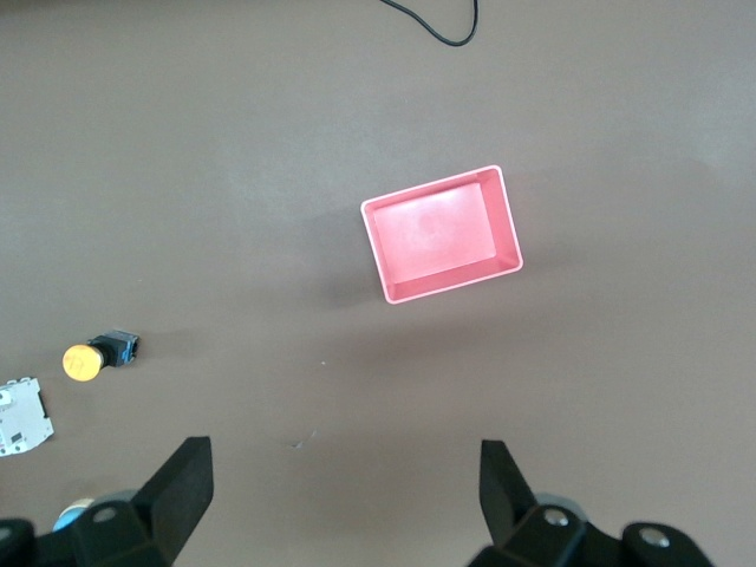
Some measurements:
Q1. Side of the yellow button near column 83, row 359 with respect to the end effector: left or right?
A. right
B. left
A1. B

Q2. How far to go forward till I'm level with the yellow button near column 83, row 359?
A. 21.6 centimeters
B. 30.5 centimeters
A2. B

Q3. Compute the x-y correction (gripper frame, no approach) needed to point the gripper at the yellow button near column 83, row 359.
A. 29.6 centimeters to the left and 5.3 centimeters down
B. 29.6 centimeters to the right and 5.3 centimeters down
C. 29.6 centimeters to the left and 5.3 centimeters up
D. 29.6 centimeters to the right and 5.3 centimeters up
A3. A

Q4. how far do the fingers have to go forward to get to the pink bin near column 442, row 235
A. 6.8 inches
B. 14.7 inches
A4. B

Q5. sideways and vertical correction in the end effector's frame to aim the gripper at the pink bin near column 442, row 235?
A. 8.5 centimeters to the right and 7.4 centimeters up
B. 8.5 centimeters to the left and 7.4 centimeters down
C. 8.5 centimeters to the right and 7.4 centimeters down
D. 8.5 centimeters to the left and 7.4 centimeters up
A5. A

